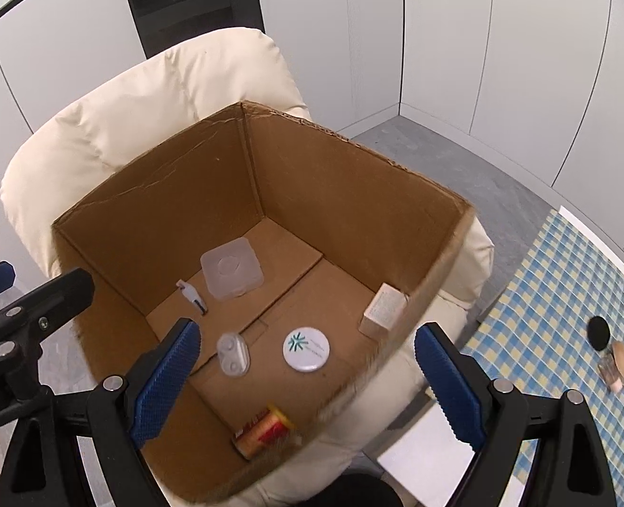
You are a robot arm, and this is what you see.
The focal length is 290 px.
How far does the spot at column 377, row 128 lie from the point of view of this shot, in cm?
134.8
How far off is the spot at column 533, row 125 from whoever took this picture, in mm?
838
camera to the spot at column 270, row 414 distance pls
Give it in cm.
26.4
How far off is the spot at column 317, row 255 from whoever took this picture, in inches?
16.7
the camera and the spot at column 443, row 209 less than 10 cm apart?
No.
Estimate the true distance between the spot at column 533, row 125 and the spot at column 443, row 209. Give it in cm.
111.2
